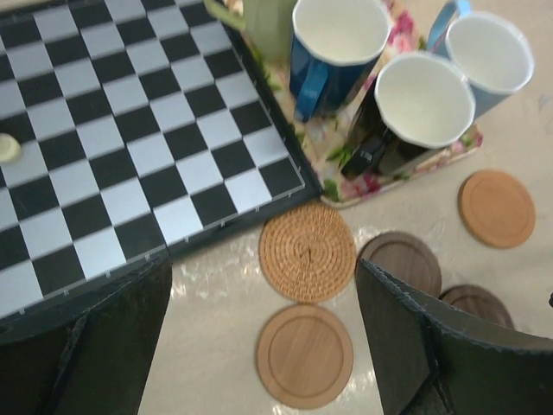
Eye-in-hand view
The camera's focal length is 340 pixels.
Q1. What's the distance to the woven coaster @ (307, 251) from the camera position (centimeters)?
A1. about 33.2 cm

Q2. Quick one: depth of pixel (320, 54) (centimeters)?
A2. about 27.1 cm

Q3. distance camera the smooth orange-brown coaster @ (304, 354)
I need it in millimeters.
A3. about 310 mm

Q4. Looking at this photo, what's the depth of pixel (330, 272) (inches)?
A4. about 13.0 in

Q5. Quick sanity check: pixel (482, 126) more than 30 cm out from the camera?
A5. yes

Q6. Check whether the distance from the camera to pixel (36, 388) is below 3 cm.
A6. no

